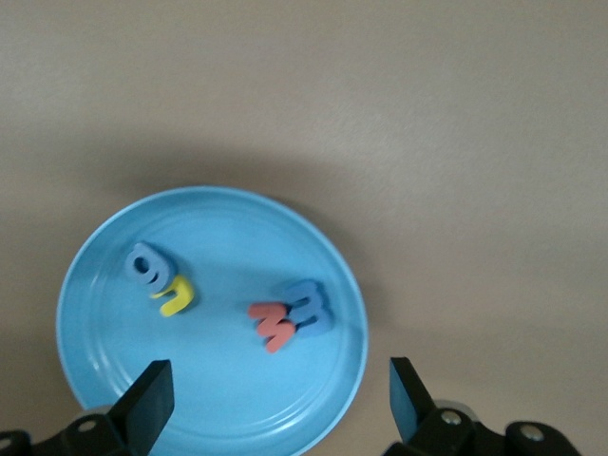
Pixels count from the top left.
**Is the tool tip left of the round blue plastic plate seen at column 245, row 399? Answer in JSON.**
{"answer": false}

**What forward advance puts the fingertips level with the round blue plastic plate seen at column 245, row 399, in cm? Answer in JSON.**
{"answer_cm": 8.7}

